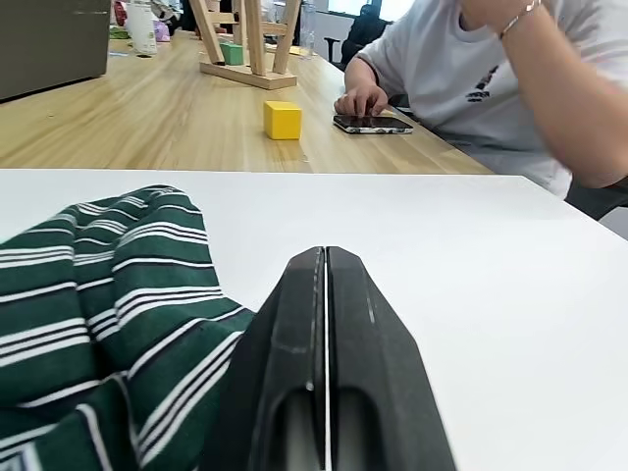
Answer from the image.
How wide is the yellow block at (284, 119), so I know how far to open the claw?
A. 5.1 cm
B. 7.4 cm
A
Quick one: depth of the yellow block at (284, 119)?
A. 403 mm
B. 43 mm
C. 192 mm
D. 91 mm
A
